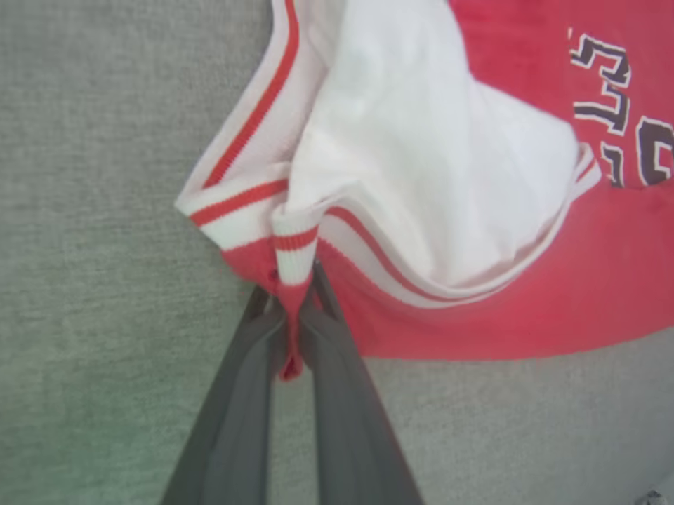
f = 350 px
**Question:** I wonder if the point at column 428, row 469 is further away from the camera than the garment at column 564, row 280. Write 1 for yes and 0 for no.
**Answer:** 0

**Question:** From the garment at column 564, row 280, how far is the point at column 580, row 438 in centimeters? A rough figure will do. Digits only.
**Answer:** 8

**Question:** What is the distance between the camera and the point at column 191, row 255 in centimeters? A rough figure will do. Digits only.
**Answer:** 10

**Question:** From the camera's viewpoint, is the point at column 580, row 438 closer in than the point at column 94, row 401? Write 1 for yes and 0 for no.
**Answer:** 0

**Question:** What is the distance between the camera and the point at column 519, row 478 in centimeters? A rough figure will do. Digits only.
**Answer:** 16

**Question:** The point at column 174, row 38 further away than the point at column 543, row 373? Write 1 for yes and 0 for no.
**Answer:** 0

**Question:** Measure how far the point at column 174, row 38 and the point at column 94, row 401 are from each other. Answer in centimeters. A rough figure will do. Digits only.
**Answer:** 11

